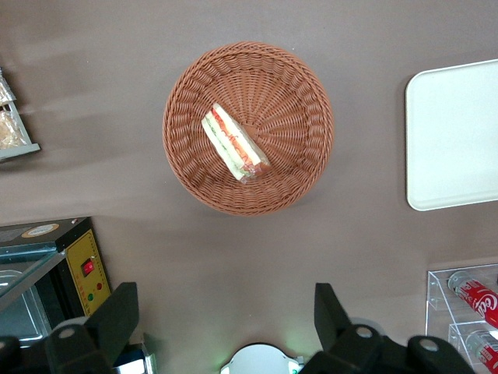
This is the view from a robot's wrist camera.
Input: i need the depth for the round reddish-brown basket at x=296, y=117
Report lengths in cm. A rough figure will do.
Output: 55cm
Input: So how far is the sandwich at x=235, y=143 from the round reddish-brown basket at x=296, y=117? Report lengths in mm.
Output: 139mm
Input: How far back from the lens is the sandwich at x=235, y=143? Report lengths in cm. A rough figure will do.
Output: 48cm
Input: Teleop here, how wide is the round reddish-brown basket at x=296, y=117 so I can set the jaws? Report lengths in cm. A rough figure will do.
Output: 29cm
